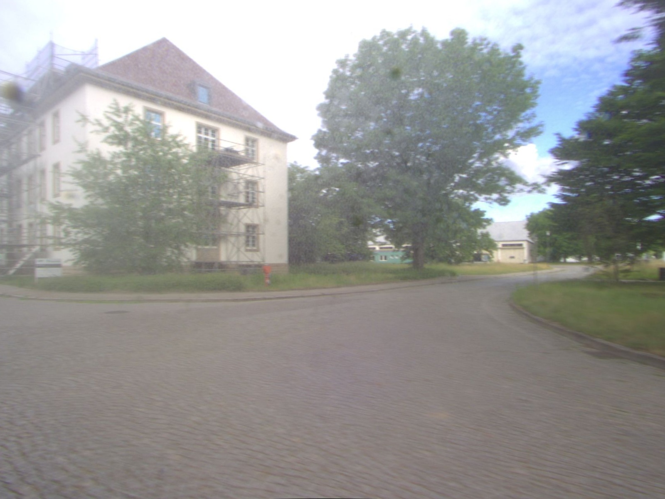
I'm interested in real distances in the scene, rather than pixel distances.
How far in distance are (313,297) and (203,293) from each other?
479 centimetres

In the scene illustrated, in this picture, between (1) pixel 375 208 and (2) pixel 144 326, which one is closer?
(2) pixel 144 326

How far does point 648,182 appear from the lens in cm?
2016

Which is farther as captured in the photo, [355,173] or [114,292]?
[355,173]

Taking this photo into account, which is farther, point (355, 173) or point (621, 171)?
point (355, 173)

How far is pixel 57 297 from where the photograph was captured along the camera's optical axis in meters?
16.4

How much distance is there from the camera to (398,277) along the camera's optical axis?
27.0 meters

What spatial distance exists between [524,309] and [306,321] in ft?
22.5

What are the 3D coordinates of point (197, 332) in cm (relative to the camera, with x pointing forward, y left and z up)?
(838, 281, -166)

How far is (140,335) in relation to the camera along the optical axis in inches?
311

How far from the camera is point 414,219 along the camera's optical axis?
92.5 feet

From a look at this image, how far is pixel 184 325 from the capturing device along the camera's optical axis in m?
9.19

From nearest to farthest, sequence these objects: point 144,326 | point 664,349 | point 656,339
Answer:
point 664,349 < point 656,339 < point 144,326

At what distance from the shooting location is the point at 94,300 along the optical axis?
52.5 feet

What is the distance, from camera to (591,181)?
2095 centimetres

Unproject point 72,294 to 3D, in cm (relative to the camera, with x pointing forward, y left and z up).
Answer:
(1751, 1137, -187)

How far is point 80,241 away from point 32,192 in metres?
15.8

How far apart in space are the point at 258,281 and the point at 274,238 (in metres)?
15.9

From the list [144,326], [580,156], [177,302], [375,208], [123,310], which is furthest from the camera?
[375,208]

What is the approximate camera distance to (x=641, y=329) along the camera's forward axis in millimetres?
7798

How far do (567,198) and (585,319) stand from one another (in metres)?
14.2

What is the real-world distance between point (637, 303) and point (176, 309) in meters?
13.2

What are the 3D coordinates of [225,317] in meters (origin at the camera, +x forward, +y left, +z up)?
(10.30, 2.72, -1.68)
